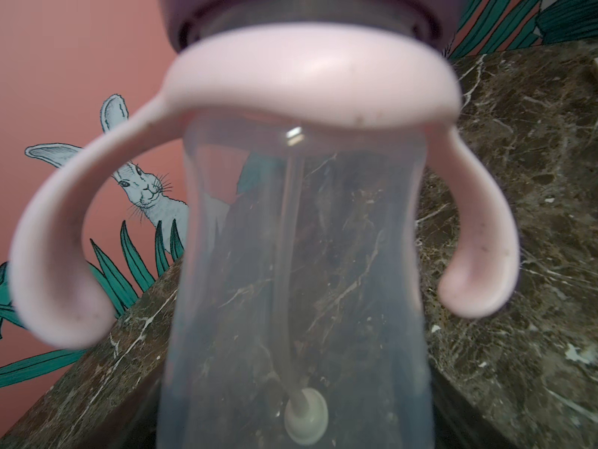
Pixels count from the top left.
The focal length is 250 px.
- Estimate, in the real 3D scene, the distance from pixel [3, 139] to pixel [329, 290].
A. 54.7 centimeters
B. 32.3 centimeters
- A
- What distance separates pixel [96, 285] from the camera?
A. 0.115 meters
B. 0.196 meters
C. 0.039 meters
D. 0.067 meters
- D
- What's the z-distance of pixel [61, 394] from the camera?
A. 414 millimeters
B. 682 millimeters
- A
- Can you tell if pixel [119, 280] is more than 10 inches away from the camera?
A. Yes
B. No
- A
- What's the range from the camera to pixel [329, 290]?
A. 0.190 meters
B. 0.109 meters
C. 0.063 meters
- C
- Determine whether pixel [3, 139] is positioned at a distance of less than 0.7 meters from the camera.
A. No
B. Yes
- B
